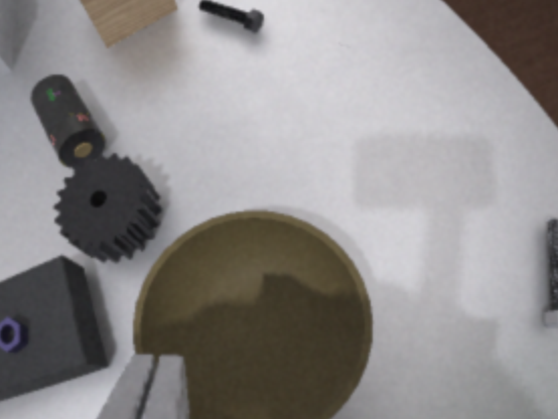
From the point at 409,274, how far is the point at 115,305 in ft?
0.421

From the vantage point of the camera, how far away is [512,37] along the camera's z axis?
115.4 cm

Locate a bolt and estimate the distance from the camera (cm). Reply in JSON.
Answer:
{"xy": [556, 276], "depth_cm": 16.4}

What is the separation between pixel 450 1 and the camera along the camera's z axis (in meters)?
1.224

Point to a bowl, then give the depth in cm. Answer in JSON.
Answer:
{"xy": [258, 325], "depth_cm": 17.2}

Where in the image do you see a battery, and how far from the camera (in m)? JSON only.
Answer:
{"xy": [67, 121], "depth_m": 0.193}

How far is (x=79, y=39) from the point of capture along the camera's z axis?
25.2cm

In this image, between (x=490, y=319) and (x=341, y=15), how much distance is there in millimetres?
182

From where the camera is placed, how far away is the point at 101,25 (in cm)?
22.8

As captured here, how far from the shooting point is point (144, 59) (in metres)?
0.238

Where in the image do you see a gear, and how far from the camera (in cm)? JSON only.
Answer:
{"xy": [115, 216], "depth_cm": 17.6}

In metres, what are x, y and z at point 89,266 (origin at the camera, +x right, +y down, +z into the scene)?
(-0.088, 0.027, 0.191)

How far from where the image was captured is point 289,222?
163 millimetres

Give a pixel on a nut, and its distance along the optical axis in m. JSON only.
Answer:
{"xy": [7, 333], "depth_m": 0.156}

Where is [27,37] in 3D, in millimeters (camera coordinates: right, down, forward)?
(-177, -124, 261)

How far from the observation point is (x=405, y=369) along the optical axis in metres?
0.164

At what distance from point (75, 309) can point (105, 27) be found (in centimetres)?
16.5

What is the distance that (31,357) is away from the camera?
153 millimetres
